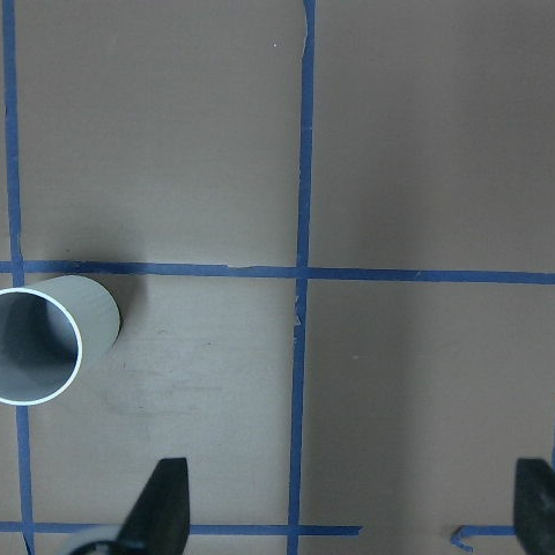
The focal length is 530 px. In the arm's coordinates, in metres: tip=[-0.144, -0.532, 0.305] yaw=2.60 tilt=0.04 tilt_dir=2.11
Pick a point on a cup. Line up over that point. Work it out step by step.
Cup: pixel (27, 340)
Spot straight below the gripper: (309, 302)
Offset right in the image ≈ -0.234 m
Offset up in the image ≈ -0.025 m
Image right, in the arm's axes = (cos(yaw), sin(yaw)) = (cos(2.60), sin(2.60)) = (-0.857, 0.516)
Image up, in the arm's axes = (-sin(yaw), cos(yaw)) = (-0.516, -0.857)
Move = offset right × image right + offset up × image up = -0.234 × (-0.857, 0.516) + (-0.025) × (-0.516, -0.857) = (0.213, -0.099) m
Goal = tip + move = (-0.144, -0.532) + (0.213, -0.099) = (0.069, -0.631) m
Length of the move = √(0.213² + (-0.099)²) = 0.235 m
Lined up already (within 0.02 m)? 0.235 ≥ 0.02, so no
